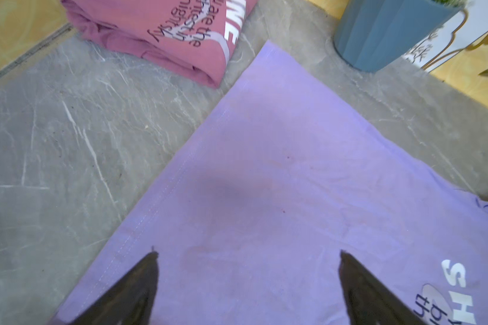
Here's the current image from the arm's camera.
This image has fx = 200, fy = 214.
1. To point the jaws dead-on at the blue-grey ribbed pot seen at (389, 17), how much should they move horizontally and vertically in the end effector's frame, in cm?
right by 19.2 centimeters, up by 11.9 centimeters
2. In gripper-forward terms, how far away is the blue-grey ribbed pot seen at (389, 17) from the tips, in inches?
approximately 9.9 inches
